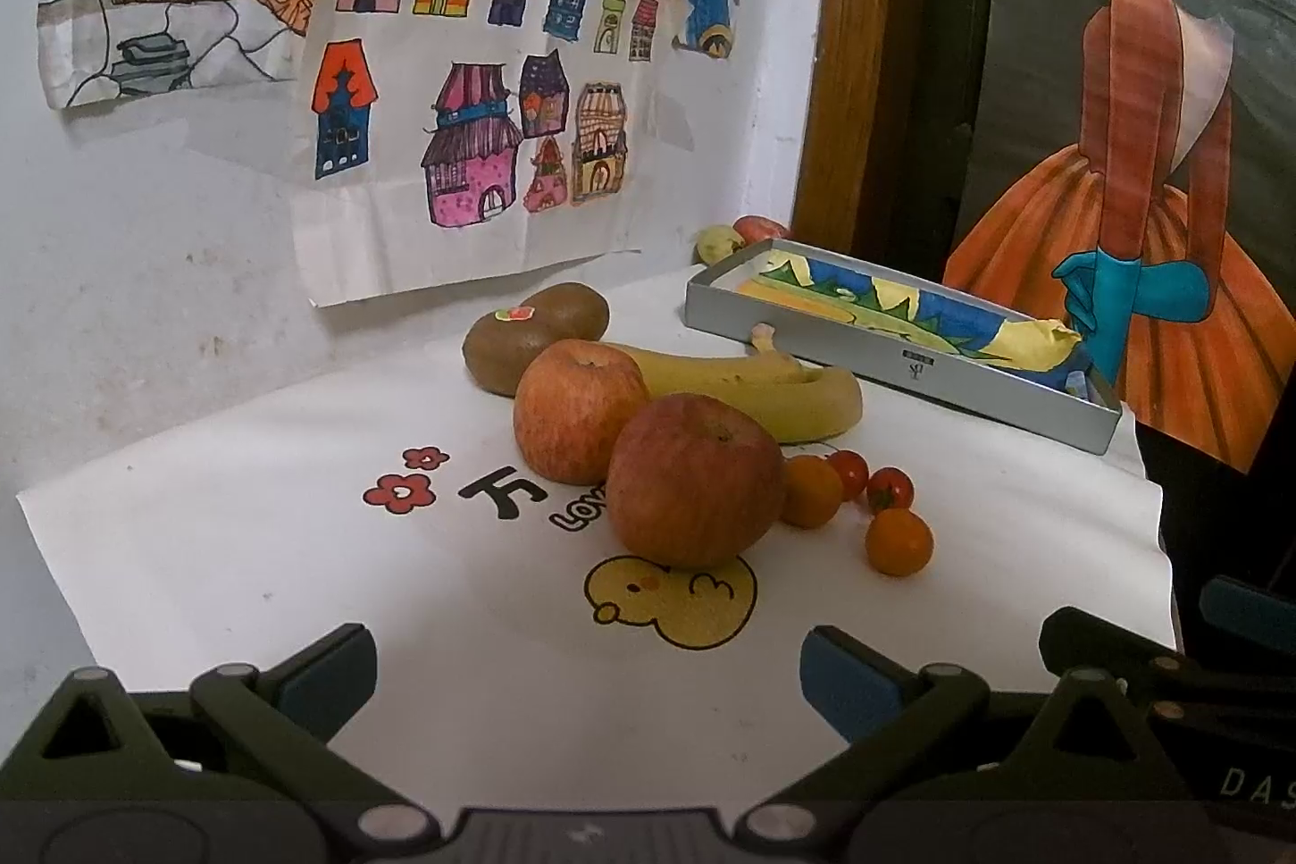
1. To push the apple seen at 698,473 toward the poster seen at 474,110, which side of the apple seen at 698,473 does my hand go on, left or right, from the camera's view?
Right
2. Would a sleeve tailored to the poster seen at 474,110 be too loose on the small orange seen at 896,541?
Yes
3. Answer true or false: the small orange seen at 896,541 would be the shorter one if set beside the poster seen at 474,110.
True
4. Two claims: the poster seen at 474,110 is to the left of the apple seen at 698,473, or the poster seen at 474,110 is to the right of the apple seen at 698,473, from the camera's view. Which direction appears in the false claim: right or left?
Right
5. If you set aside whichever of the poster seen at 474,110 and the apple seen at 698,473 is farther from the camera, is the apple seen at 698,473 what remains?
Yes
6. If a ripple spread out evenly in all directions from the camera, which object would it pass second, the apple seen at 698,473 or the poster seen at 474,110?
The poster
